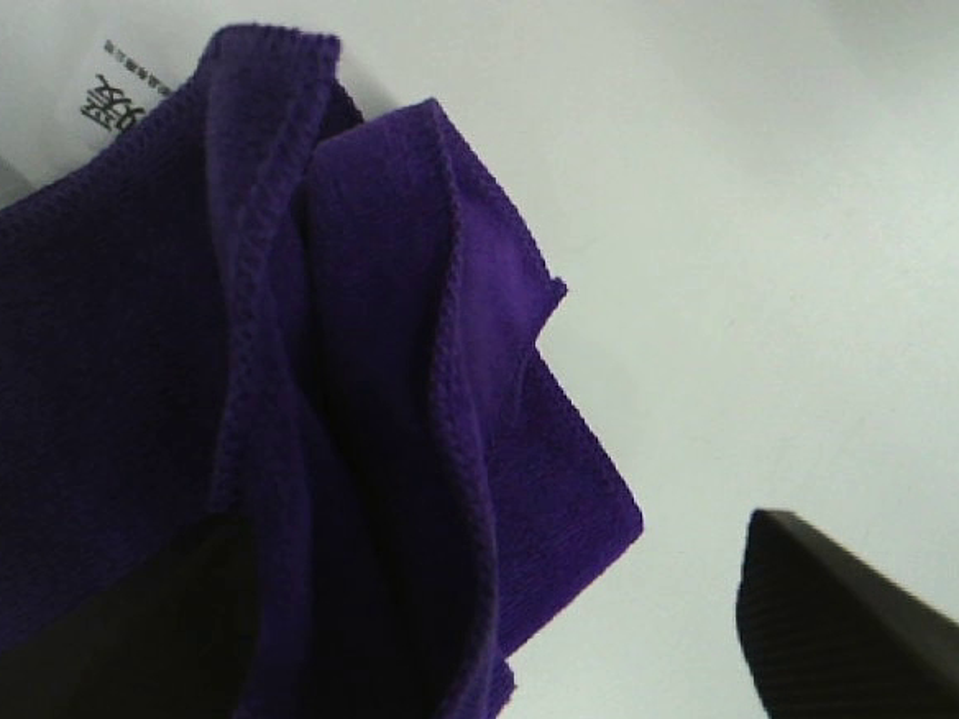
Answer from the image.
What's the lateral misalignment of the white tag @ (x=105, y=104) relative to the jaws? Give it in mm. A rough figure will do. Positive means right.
-83
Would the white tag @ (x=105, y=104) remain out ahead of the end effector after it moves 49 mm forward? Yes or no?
yes
